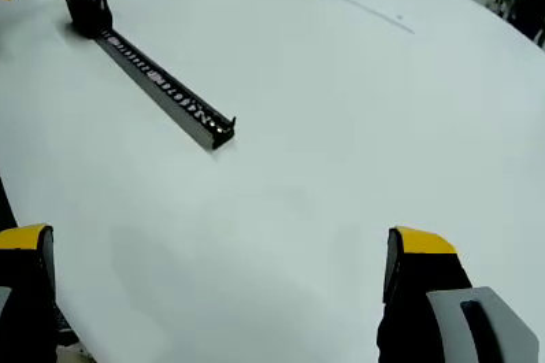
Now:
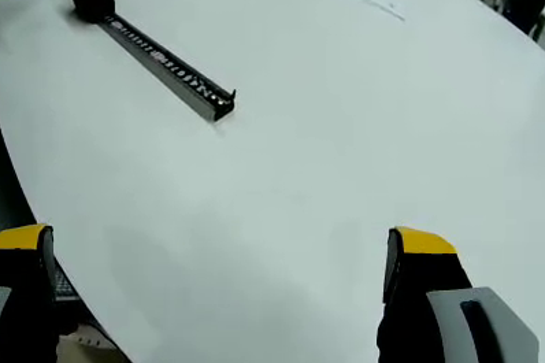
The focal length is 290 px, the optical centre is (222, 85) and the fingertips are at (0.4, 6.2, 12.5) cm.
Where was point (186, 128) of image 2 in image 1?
[184, 155]
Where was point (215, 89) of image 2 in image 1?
[214, 115]
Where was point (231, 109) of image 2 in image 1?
[230, 137]
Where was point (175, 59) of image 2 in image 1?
[173, 81]
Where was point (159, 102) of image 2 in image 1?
[156, 126]
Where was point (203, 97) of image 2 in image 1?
[201, 124]
